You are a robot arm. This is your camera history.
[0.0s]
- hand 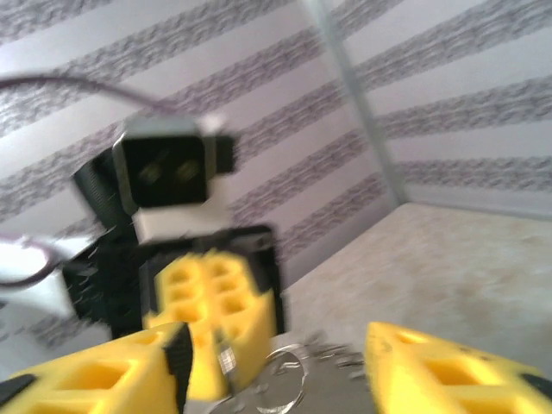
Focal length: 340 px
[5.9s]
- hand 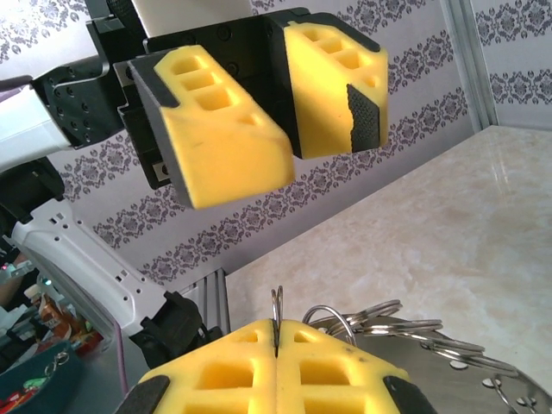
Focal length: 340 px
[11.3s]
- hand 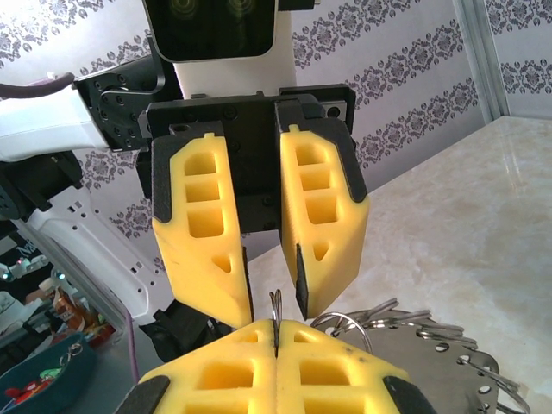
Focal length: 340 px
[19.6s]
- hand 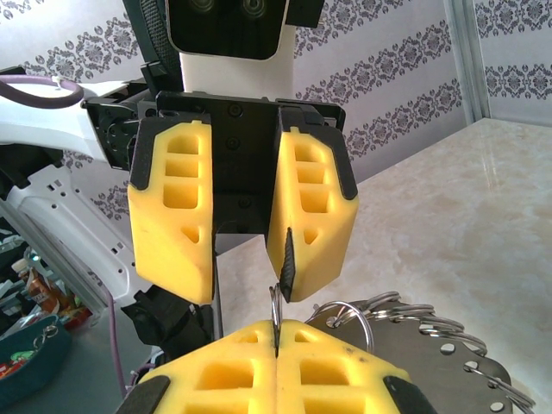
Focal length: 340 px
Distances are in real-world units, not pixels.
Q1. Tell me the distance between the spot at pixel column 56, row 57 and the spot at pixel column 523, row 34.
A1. 878 millimetres

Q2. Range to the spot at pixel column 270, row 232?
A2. 150 millimetres

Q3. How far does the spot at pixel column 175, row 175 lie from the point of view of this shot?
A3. 116 millimetres

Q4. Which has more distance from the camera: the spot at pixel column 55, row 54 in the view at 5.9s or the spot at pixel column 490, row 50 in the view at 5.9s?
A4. the spot at pixel column 490, row 50 in the view at 5.9s

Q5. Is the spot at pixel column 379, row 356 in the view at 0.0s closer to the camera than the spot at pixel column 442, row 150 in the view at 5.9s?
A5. yes

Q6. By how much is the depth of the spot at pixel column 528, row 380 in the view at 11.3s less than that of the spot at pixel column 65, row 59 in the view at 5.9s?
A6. 308 millimetres

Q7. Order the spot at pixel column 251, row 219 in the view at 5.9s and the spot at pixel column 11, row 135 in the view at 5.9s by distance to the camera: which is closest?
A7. the spot at pixel column 11, row 135 in the view at 5.9s

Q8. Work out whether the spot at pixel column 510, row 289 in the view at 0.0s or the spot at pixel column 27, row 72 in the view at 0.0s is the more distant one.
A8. the spot at pixel column 27, row 72 in the view at 0.0s

